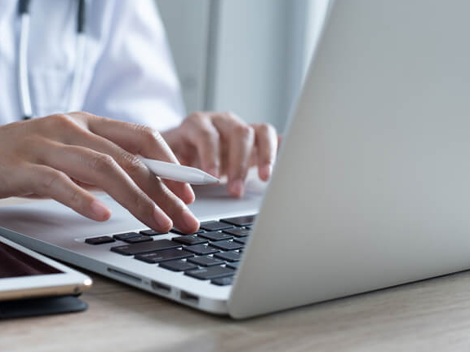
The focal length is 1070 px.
Query: I need the width of the white stylus pen at <179, 173>.
Result: around 1.0 centimetres
Query: How long would the laptop key at <144, 247> be if I held it up to a ruler?
Result: around 3.5 centimetres
Query: Looking at this photo, what's the depth of the white stylus pen at <179, 173>?
Result: around 60.4 centimetres
